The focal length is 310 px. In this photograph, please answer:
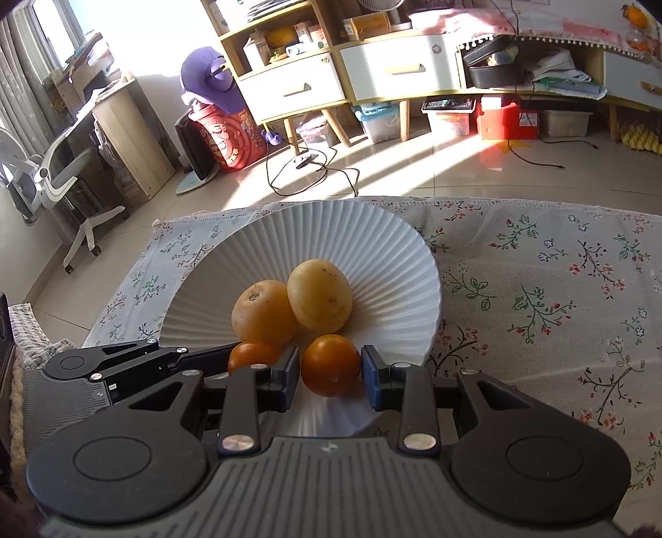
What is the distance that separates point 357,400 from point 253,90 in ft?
3.767

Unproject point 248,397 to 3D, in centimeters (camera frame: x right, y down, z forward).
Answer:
(-2.1, 3.1, 7.7)

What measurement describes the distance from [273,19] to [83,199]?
1.566 meters

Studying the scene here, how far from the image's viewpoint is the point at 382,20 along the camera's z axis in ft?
2.302

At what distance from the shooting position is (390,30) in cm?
73.0

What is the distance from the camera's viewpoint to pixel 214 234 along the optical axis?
36.0 cm

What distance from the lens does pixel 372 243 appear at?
0.757 ft

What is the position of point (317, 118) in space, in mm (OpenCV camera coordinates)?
(-38, -627, 1073)

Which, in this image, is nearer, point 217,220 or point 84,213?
point 217,220

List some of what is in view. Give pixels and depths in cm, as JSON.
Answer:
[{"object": "flowered cloth", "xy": [538, 298], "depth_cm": 18.3}]

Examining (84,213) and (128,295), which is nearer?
(128,295)

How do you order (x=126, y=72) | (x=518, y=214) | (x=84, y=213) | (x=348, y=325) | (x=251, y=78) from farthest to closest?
1. (x=84, y=213)
2. (x=126, y=72)
3. (x=251, y=78)
4. (x=518, y=214)
5. (x=348, y=325)

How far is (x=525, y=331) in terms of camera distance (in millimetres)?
173

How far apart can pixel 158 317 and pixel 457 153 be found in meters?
0.972

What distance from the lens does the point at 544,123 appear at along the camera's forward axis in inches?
30.47

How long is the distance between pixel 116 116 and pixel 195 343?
178.3cm

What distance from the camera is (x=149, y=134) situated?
4.872ft

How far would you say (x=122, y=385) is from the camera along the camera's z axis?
0.142 meters
